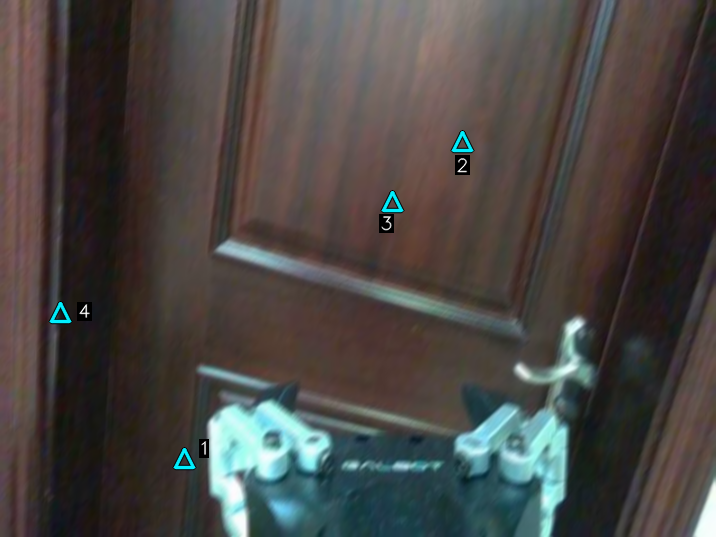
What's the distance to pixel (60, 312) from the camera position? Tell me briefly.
I'd estimate 16in.
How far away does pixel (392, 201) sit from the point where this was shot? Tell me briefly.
Its depth is about 20in.
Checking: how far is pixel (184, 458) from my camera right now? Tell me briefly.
About 22in.
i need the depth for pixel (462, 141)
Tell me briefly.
Pixel (462, 141) sits about 20in away.
